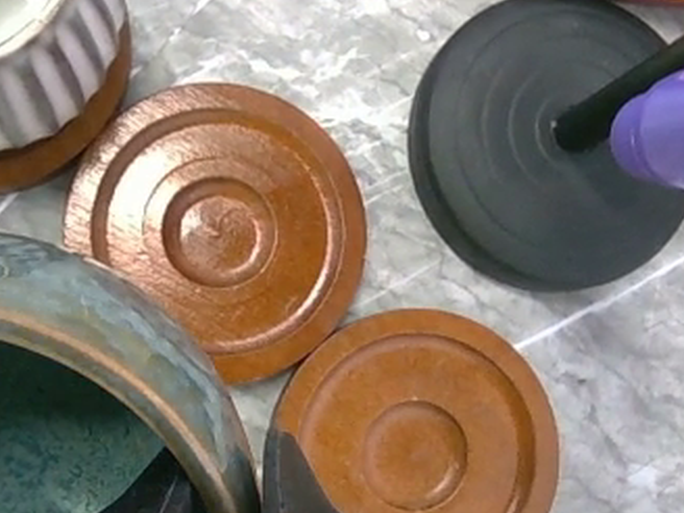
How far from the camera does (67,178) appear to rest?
0.297 metres

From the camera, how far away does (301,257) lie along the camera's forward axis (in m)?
0.302

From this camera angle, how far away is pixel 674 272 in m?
0.342

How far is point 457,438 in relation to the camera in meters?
0.308

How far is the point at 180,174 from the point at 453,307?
115 mm

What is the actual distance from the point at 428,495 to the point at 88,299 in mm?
213

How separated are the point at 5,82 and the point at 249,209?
0.340 ft

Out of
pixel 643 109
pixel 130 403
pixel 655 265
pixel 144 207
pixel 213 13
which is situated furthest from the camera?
pixel 655 265

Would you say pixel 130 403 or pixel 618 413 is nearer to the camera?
pixel 130 403

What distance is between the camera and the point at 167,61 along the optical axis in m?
0.312

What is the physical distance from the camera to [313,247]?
0.994 feet

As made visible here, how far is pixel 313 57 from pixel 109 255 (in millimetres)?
109

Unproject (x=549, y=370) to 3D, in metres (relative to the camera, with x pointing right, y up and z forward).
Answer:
(0.080, -0.045, 0.326)

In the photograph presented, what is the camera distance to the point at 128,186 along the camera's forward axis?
29.3 cm

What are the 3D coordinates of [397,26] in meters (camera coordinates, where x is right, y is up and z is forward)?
(0.020, 0.088, 0.332)

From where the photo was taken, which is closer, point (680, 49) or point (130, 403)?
point (130, 403)

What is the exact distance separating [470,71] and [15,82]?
0.167 metres

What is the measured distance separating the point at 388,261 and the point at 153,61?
11.6 centimetres

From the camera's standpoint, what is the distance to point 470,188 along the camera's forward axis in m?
0.313

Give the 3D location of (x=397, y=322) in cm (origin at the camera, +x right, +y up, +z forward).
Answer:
(2.0, -2.5, 30.5)

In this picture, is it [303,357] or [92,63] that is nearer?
[92,63]

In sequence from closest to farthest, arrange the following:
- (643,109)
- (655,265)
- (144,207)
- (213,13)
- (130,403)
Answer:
(130,403) < (643,109) < (144,207) < (213,13) < (655,265)

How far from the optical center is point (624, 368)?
332 mm
